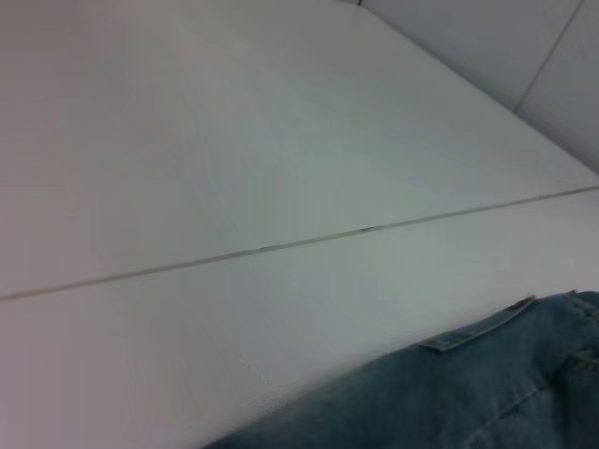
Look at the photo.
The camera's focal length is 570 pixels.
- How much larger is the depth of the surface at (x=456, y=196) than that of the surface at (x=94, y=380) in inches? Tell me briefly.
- It's 12.1 inches deeper.
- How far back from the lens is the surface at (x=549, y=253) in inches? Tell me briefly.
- Somewhere near 23.0 inches.
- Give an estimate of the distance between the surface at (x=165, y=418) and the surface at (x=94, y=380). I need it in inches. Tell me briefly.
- Straight line: 1.7 inches.
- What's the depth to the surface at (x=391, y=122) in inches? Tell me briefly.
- I'd say 28.4 inches.
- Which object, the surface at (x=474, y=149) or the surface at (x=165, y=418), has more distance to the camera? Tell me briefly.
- The surface at (x=474, y=149), it's more distant.
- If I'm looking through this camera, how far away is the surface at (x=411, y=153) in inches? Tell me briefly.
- 26.3 inches, roughly.
